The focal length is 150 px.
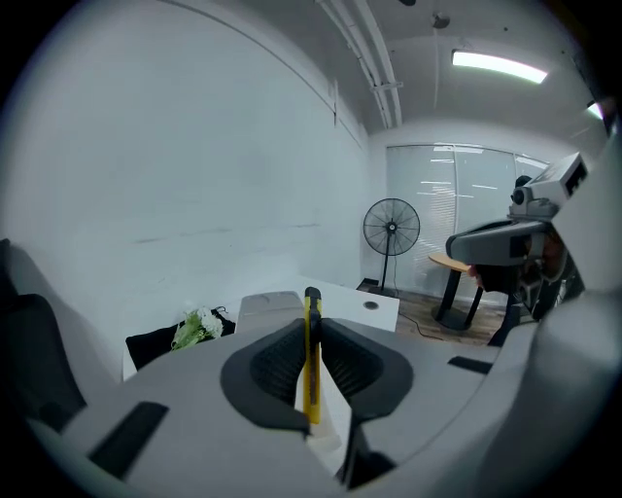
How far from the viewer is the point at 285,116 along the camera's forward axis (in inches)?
28.33

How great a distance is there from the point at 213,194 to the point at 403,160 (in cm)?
279.6

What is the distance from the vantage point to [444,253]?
6.329 ft

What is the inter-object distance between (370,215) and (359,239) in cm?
44.0

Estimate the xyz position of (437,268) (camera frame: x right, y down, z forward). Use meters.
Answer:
(2.118, 0.409, 2.015)

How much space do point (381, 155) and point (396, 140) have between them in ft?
1.26

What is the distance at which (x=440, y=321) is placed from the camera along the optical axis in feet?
4.90

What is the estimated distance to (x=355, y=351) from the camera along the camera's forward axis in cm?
6.5

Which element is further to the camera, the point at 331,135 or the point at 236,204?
the point at 331,135

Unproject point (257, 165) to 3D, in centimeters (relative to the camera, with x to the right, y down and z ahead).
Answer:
(-26.9, -38.5, 63.9)

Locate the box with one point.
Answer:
(269, 304)

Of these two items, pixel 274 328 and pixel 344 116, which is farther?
pixel 344 116

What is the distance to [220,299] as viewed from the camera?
55.1cm

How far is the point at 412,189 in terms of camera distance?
2.09 metres

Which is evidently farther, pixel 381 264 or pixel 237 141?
pixel 381 264

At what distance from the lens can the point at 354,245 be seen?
188.5 centimetres

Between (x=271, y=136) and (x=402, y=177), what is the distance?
2.36 metres

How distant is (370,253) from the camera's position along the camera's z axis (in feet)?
8.26
